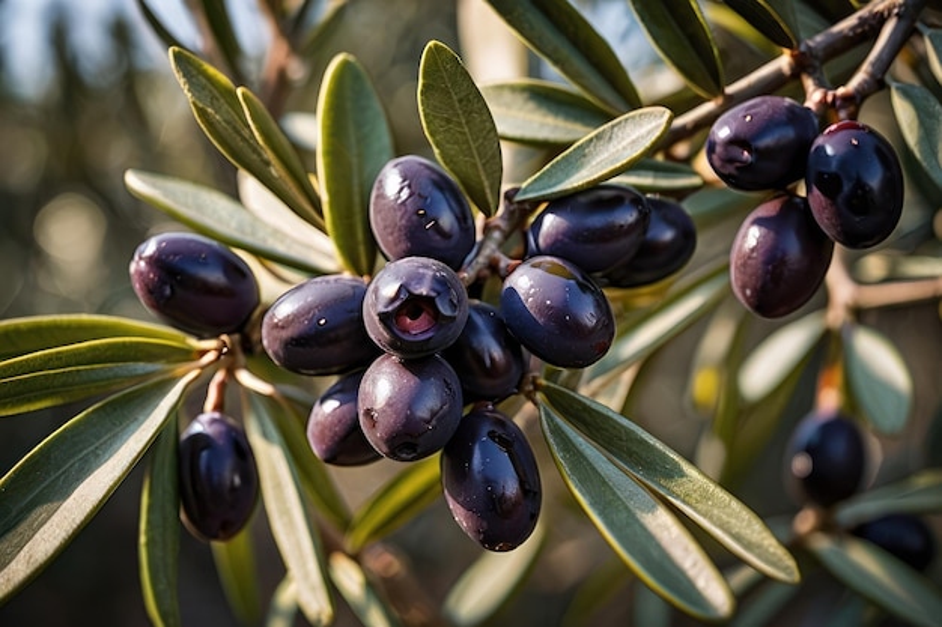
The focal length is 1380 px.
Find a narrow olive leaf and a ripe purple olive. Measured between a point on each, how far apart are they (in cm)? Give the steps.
Narrow olive leaf: at (676, 481), depth ≈ 21.4 cm
Ripe purple olive: at (491, 480), depth ≈ 21.0 cm
Difference across the image ≈ 2.9 cm
Depth difference = 21.4 - 21.0 = 0.4 cm
Total distance = sqrt(difference across the image^2 + depth difference^2) = sqrt(2.9^2 + 0.4^2) = 2.9 cm
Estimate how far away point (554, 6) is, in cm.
24.8
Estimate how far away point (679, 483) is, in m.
0.21
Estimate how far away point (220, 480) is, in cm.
23.6
